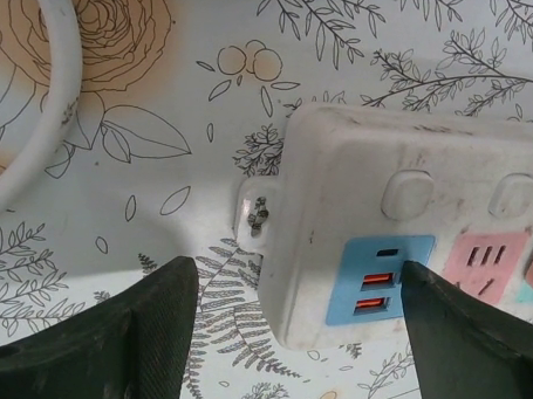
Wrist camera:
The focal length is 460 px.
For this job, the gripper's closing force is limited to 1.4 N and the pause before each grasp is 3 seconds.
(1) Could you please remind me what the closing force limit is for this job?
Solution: The closing force limit is 1.4 N.
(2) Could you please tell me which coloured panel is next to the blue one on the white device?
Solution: The pink panel is next to the blue one.
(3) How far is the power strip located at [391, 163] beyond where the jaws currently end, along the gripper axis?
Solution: ~1.1 centimetres.
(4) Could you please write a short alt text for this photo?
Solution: A scuffed white power strip with coloured socket panels lies on a surface printed with plants, with dark gripper fingers in front.
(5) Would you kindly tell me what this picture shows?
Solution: It shows a close view of two dark gripper fingers near a white block-shaped device with blue and pink slotted panels, with part of a white curved tube or cable at the left, all over a floral-patterned surface.
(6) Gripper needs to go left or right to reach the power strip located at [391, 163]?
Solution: Right.
